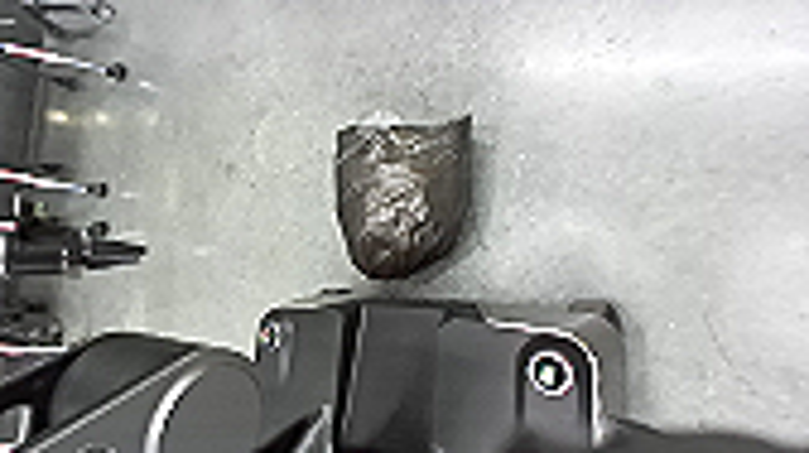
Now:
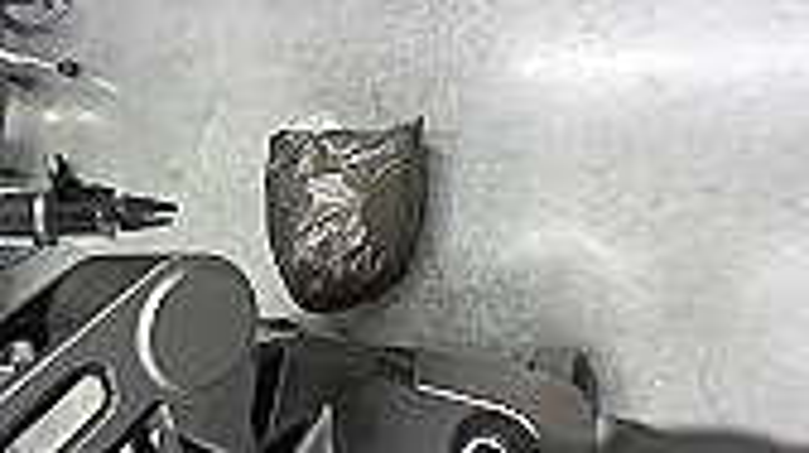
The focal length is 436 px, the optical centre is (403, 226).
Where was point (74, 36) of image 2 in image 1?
[120, 41]
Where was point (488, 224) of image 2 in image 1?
[527, 202]
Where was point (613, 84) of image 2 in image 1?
[632, 85]
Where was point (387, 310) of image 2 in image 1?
[438, 278]
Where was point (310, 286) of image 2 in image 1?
[377, 256]
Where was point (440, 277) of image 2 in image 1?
[484, 248]
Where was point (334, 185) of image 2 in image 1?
[401, 171]
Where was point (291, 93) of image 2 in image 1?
[343, 94]
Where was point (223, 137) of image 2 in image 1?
[276, 133]
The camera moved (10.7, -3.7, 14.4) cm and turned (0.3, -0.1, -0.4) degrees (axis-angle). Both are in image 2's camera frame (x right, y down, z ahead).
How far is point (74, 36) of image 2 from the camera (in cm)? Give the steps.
Match in image 1: (120, 41)
Lens distortion: small
With the camera's turn undone = (120, 41) rotated by (-0.3, 0.1, 0.4) degrees = (123, 42)
Shift in x = 123 - 74 = 49 px
Pixels from centre = 123 - 403 = -280 px
Depth = (focal length * move right - pixels from centre * move ahead) / shift = (436 * 10.7 - (-280) * 14.4) / 49 = (4665.2 - (-4032)) / 49 = 8697.2 / 49 = 177.5 cm
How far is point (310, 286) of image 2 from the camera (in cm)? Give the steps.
Match in image 1: (377, 256)
Lens distortion: small
With the camera's turn undone = (377, 256) rotated by (-0.3, 0.1, 0.4) degrees = (378, 258)
Shift in x = 378 - 310 = 68 px
Pixels from centre = 378 - 403 = -25 px
Depth = (focal length * move right - pixels from centre * move ahead) / shift = (436 * 10.7 - (-25) * 14.4) / 68 = (4665.2 - (-360)) / 68 = 5025.2 / 68 = 73.9 cm
